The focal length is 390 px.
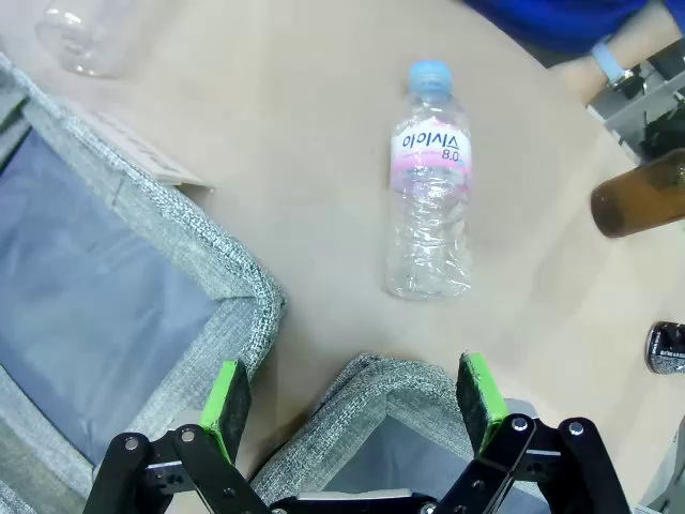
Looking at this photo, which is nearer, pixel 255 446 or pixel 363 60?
pixel 255 446

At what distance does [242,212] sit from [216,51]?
14.4 cm

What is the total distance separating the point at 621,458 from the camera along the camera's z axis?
283 mm

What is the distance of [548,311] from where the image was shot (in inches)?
11.31

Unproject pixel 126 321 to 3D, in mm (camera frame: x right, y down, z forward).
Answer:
(-148, 39, 234)

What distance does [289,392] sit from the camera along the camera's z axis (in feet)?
0.824

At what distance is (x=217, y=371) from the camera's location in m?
0.228

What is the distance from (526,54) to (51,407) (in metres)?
0.524

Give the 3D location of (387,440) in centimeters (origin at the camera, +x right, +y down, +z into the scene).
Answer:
(3.1, 12.2, 24.9)

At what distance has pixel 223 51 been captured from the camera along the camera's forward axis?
0.904ft

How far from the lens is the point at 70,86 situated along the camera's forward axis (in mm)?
253

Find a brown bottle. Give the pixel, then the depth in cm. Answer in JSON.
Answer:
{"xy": [642, 193], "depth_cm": 24.7}

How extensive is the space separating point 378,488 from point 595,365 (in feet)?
0.715

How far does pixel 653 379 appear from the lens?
11.77 inches

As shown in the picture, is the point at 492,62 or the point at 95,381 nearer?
the point at 95,381

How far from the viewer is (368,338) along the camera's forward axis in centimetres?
26.4

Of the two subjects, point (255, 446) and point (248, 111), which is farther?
point (248, 111)

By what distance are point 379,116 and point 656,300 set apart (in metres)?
0.338
